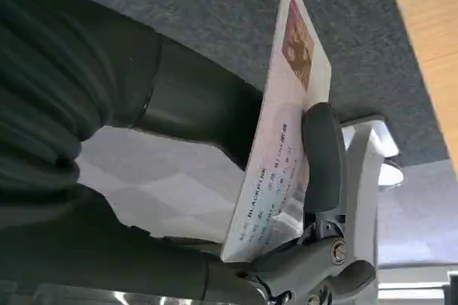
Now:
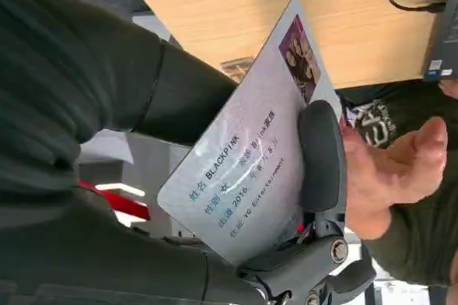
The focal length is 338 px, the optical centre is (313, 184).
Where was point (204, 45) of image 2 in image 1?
out of view
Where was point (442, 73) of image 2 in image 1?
out of view
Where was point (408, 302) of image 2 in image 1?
out of view
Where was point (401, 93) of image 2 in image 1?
out of view
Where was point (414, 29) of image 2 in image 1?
out of view
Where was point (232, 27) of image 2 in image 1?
out of view
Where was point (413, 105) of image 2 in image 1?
out of view
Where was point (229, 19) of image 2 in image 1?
out of view
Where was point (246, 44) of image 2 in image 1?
out of view
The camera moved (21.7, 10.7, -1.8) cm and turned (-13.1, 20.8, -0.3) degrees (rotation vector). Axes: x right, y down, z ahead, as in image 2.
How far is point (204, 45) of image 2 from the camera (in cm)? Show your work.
Same point in image 1: out of view, so can't triangulate
Depth ≈ 48.3 cm
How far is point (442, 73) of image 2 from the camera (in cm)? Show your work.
Same point in image 1: out of view, so can't triangulate
Depth ≈ 55.4 cm
